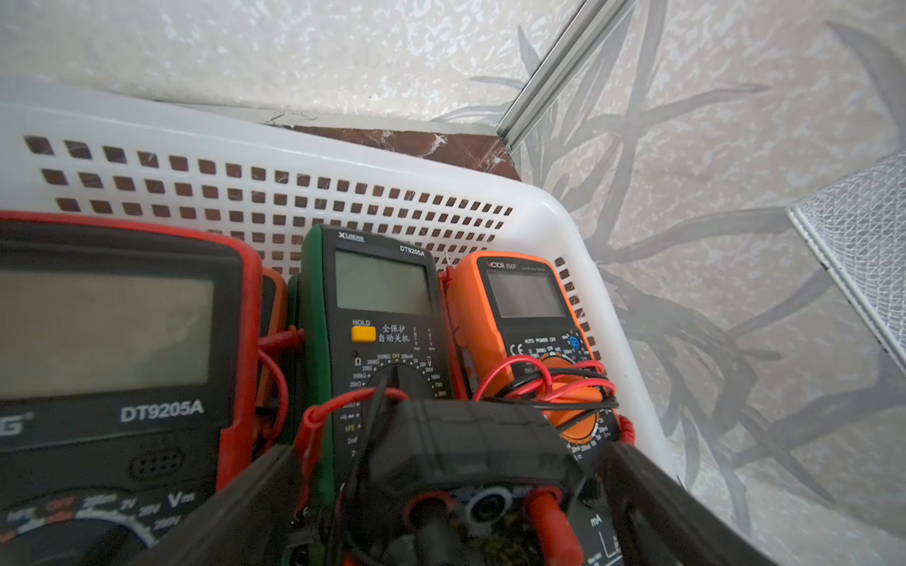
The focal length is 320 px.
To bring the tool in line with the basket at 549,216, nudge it right.
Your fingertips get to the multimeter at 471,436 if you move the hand 0.6cm right, 1.1cm up and 0.1cm back.
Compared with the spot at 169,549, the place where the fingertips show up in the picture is higher.
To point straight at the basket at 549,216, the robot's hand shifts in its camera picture up.
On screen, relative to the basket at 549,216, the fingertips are lower.
